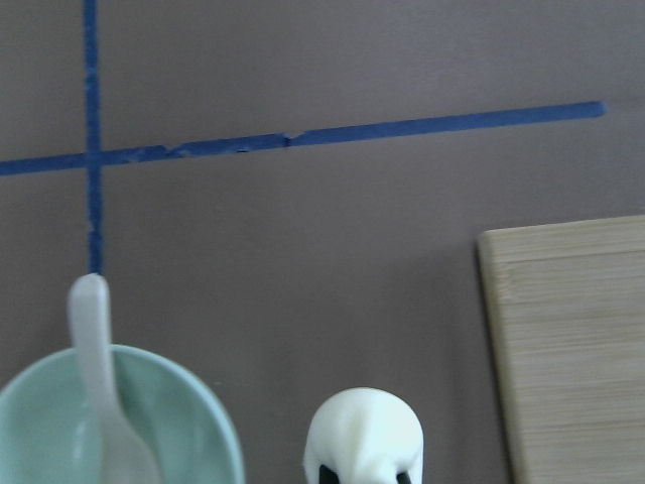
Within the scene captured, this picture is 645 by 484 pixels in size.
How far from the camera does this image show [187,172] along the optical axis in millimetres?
299

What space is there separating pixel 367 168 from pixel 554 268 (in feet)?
0.401

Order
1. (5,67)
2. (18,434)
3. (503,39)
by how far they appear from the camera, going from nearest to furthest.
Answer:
(18,434)
(503,39)
(5,67)

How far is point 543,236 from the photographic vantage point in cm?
26.2

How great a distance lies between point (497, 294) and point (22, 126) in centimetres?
32.1

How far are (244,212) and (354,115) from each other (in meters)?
0.093

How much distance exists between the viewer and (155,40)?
0.313 m

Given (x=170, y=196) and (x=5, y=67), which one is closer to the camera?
(x=170, y=196)

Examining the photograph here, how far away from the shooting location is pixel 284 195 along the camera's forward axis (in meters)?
0.293

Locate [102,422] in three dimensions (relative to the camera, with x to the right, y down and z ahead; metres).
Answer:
(-0.119, 0.098, 0.251)

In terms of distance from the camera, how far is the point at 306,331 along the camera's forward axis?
0.280 m

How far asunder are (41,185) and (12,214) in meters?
0.027

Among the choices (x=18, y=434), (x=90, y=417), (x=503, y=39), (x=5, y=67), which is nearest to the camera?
(x=18, y=434)

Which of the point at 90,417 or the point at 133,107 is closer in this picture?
the point at 90,417

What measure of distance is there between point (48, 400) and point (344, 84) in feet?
0.827

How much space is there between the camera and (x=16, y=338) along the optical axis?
0.954ft

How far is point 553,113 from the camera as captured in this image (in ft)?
0.949

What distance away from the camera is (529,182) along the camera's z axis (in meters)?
0.284

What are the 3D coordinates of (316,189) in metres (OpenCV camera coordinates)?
(-0.004, -0.032, 0.292)

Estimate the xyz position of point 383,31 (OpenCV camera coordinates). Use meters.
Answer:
(0.039, -0.136, 0.304)

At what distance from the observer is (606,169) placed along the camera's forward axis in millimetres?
282

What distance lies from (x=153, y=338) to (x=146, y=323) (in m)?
0.010

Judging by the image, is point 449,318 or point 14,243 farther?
point 14,243
